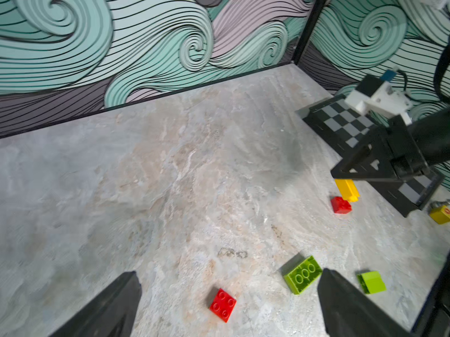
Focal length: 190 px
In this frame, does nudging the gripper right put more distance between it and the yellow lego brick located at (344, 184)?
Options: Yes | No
No
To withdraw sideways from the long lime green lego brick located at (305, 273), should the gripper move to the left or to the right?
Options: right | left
left
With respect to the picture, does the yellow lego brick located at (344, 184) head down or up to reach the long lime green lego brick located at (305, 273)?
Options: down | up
down
